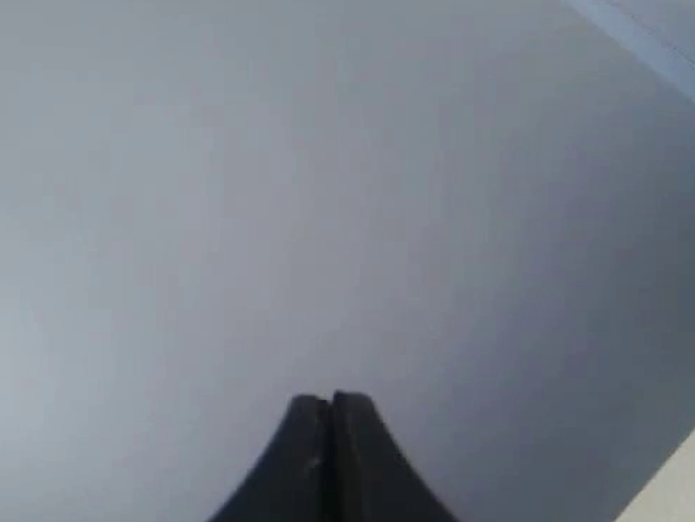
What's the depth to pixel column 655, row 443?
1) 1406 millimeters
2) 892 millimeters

2

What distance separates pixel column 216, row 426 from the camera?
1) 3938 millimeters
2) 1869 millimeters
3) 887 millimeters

3

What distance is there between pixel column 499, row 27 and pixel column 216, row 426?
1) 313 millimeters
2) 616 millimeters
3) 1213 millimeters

2

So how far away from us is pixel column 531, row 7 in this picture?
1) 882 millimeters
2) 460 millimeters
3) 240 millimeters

1

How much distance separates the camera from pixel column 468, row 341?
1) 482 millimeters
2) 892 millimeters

2

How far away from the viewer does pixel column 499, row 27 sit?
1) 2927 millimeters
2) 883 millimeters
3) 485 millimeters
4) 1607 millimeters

2

